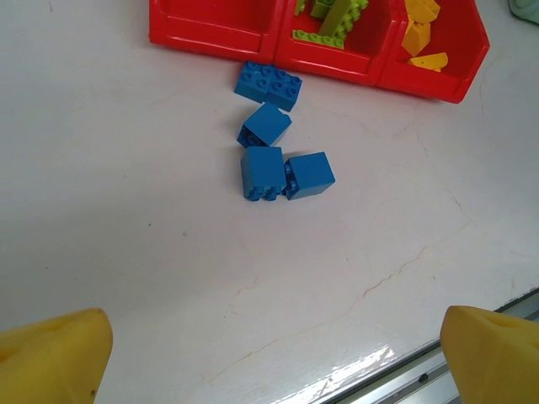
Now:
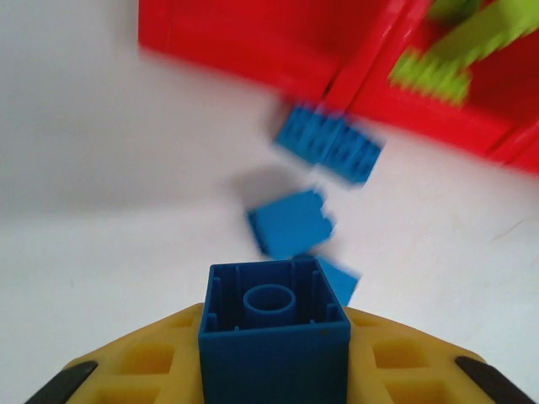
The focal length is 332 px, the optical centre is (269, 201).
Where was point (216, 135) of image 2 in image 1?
[200, 89]
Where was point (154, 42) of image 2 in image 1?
[158, 33]
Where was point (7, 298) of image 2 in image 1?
[86, 188]
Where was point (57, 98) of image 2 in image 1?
[101, 76]
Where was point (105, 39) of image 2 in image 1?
[125, 45]
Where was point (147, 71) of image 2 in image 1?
[152, 59]
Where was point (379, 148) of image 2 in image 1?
[299, 80]
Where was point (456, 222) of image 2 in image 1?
[364, 128]
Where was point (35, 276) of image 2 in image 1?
[102, 174]
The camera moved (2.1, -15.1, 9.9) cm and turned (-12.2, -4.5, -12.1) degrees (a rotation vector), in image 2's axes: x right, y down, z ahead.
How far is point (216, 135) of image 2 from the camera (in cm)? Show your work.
Match in image 1: (200, 89)
Lens distortion: small
Corrected for the turn = (200, 89) rotated by (12.2, 4.5, 12.1) degrees = (256, -6)
Shift in y = -6 - 135 = -141 px
Pixels from centre = -6 - 201 = -207 px
Depth = (focal length * move down - pixels from centre * move ahead) / shift = (332 * (-15.1) - (-207) * 9.9) / (-141) = (-5013.2 - (-2049.3)) / (-141) = -2963.9 / (-141) = 21.0 cm
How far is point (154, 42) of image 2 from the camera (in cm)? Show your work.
Match in image 1: (158, 33)
Lens distortion: small
Corrected for the turn = (158, 33) rotated by (12.2, 4.5, 12.1) degrees = (222, -84)
Shift in y = -84 - 42 = -126 px
Pixels from centre = -84 - 201 = -285 px
Depth = (focal length * move down - pixels from centre * move ahead) / shift = (332 * (-15.1) - (-285) * 9.9) / (-126) = (-5013.2 - (-2821.5)) / (-126) = -2191.7 / (-126) = 17.4 cm
